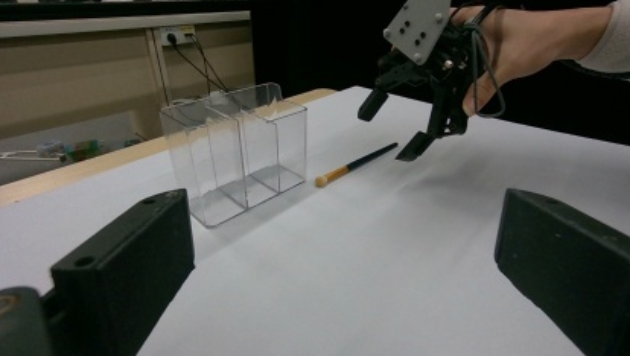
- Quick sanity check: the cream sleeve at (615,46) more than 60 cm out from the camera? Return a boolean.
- False
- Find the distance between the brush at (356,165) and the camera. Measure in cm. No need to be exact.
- 41 cm.
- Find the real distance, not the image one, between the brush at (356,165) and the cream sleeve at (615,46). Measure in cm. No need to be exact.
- 27 cm.
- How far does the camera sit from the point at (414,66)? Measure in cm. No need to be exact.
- 34 cm.
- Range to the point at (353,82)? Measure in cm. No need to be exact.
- 145 cm.
